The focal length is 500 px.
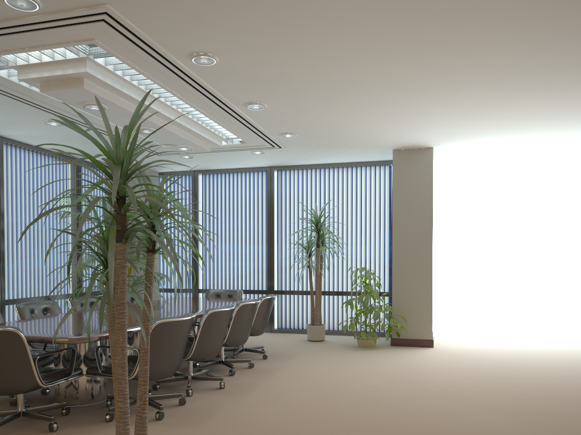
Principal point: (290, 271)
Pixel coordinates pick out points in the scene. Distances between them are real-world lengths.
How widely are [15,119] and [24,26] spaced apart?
9.16ft

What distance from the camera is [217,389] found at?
16.9 feet

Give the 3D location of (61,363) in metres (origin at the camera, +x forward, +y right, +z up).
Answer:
(4.58, -2.10, -0.85)

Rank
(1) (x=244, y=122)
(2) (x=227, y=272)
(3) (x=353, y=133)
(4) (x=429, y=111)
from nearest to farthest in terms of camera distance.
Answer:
(4) (x=429, y=111)
(1) (x=244, y=122)
(3) (x=353, y=133)
(2) (x=227, y=272)

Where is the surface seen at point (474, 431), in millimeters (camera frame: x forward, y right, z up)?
(3899, 1435, -1254)

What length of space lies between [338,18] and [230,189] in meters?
6.17

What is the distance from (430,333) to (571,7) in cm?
507

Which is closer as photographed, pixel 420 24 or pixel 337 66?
pixel 420 24

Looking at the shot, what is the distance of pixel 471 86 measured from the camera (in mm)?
4901

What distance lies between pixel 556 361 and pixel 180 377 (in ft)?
16.0

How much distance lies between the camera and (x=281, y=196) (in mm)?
9233

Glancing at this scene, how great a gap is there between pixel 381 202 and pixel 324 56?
477 centimetres

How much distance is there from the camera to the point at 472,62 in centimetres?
431

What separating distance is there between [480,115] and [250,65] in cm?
302

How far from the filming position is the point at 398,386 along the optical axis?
5277mm

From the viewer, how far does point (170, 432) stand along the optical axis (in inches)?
153

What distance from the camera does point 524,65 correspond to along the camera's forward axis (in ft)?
14.4

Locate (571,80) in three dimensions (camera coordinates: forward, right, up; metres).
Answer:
(4.75, 2.66, 1.81)

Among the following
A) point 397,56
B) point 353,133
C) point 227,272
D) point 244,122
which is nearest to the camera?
point 397,56

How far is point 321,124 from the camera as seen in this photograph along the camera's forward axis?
6.30 metres

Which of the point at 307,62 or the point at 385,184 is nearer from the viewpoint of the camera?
the point at 307,62

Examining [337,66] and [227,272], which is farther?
[227,272]

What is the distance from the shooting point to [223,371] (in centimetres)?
597
